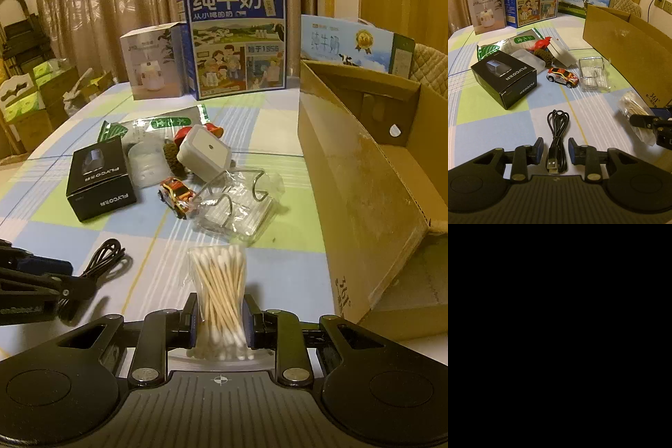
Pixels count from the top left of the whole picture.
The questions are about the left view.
Question: Find the depth of the cardboard box at pixel (375, 192).
Answer: Depth: 12.0 cm.

Question: how far is point (383, 89) from the cardboard box at pixel (375, 192) in real life
Answer: Roughly 31.1 cm in a straight line.

Question: Along the optical axis, what's the offset from point (383, 89) to point (155, 86)?
Answer: Looks like 24.4 cm.

Question: How far from the camera would you say point (185, 53) is?
Answer: Close to 47.8 cm.

Question: Camera-wise, point (321, 69) or point (320, 208), which is closer?
Answer: point (320, 208)

Question: Camera-wise, point (253, 236) or point (371, 203), which is closer?
Answer: The nearer one is point (371, 203).

Question: Work out how far point (185, 53) is from point (371, 203).
Answer: Looks like 53.3 cm.

